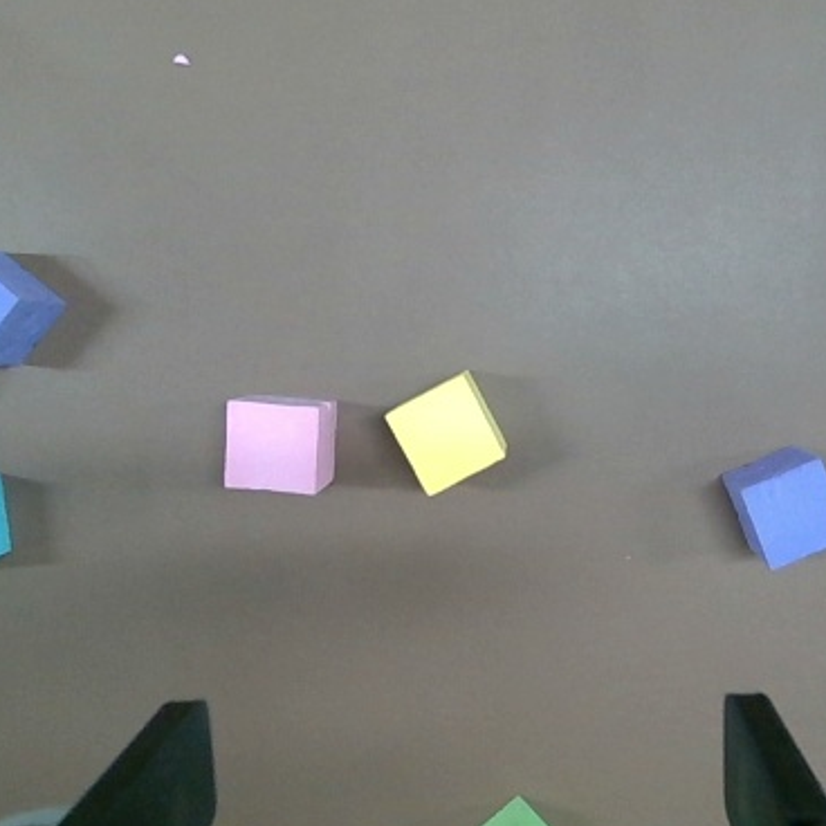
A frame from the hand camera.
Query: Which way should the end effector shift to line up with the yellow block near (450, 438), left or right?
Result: Easy: left.
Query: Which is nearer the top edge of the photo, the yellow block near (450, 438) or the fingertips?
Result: The yellow block near (450, 438) is closer to the top edge than the fingertips.
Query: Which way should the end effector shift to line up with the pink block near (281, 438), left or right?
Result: Easy: left.
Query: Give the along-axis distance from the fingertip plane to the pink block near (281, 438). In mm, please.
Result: Approximately 415 mm.
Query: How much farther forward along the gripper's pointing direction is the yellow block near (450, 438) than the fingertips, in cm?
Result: Around 41.4 cm forward.
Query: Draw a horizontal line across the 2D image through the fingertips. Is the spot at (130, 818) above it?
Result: No.
